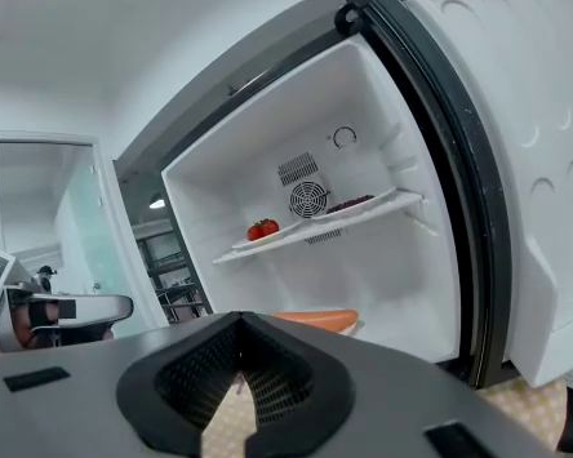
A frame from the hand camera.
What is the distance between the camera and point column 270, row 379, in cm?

7.9 centimeters or so.

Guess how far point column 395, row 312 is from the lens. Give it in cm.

Close to 33.1 centimeters.

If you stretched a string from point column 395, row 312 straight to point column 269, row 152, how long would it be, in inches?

The distance is about 15.9 inches.

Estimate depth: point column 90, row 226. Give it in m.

Roughly 1.242 meters from the viewpoint.

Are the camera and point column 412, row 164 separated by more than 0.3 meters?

no

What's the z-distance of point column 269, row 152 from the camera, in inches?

It's 16.2 inches away.

